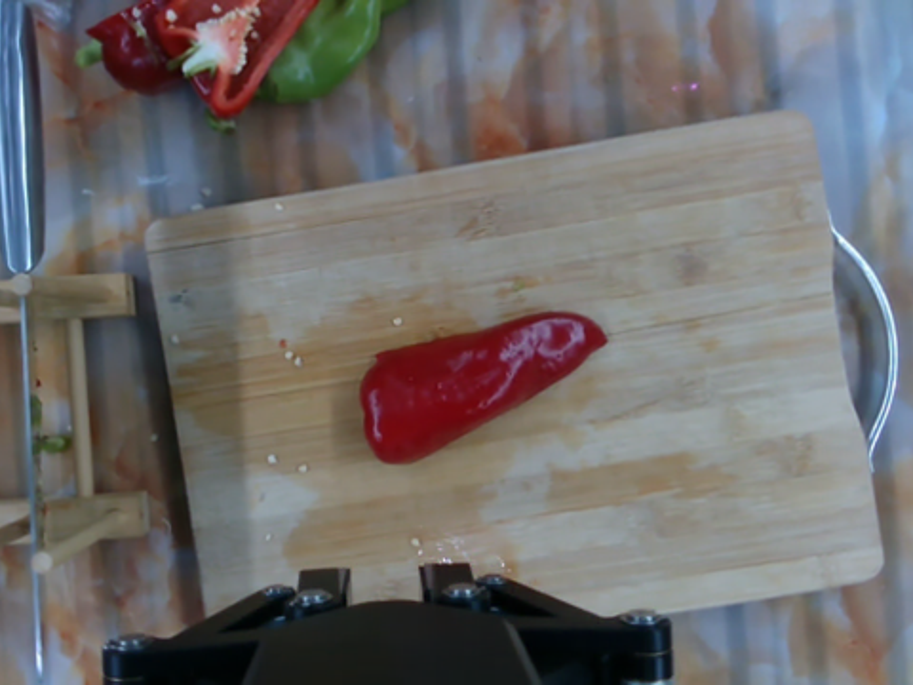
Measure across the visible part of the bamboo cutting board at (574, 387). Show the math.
Physical size ~ 33.3 cm
Endpoints: (181, 452), (840, 344)
Size in the image = sqrt((840 - 181)**2 + (452 - 344)**2) = 668 px
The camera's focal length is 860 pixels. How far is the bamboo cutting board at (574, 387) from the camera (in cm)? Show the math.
Distance from the camera = focal length * physical size / size in the image = 860 * 33.3 / 668 = 42.9 cm
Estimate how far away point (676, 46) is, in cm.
44.4
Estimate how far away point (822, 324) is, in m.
0.425
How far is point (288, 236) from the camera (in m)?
0.435
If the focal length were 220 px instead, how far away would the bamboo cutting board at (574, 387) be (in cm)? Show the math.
Distance from the camera = focal length * physical size / size in the image = 220 * 33.3 / 668 = 11.0 cm
